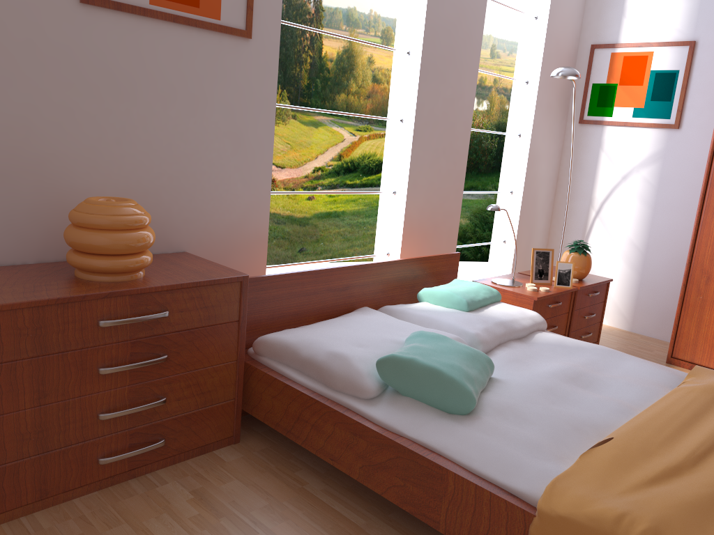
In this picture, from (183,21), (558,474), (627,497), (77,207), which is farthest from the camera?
(183,21)

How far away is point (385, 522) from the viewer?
1.84 m

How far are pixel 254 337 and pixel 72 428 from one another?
0.77 meters

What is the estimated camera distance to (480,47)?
3422mm

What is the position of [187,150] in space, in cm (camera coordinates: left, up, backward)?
(63, 43, -229)

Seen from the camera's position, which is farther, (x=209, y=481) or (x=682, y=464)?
(x=209, y=481)

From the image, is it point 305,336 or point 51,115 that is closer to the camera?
point 51,115

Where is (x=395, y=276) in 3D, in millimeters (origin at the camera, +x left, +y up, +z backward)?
(-182, -44, -2914)

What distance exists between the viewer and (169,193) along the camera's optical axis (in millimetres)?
2273

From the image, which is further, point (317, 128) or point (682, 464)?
point (317, 128)

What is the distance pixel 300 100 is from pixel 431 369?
12.1ft

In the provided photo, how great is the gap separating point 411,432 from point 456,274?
1.60 meters

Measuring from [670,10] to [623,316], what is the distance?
1.95 meters

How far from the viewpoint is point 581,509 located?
1.40 meters

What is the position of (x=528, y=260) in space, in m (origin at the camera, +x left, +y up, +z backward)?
(-1.20, 0.05, -4.33)

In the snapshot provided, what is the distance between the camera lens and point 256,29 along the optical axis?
2.39 metres

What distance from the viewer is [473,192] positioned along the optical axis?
3823 millimetres

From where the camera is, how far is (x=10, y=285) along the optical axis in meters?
1.73

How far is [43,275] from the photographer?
6.09 feet

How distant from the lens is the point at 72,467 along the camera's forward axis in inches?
70.5

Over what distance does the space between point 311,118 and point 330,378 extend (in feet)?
11.8

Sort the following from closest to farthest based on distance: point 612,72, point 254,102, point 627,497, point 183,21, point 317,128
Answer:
point 627,497, point 183,21, point 254,102, point 612,72, point 317,128

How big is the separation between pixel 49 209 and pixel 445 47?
2.13 m
